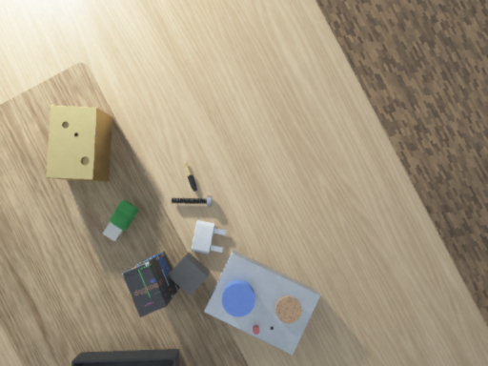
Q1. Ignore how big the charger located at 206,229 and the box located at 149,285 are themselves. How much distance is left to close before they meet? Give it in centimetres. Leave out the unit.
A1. 3.3

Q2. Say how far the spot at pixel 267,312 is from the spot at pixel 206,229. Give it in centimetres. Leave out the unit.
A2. 12.5

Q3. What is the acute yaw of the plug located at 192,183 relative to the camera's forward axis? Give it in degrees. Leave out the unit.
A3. 19

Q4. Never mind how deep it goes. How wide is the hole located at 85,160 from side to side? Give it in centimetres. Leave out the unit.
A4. 1.0

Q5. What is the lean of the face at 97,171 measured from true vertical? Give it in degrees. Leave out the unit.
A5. 1

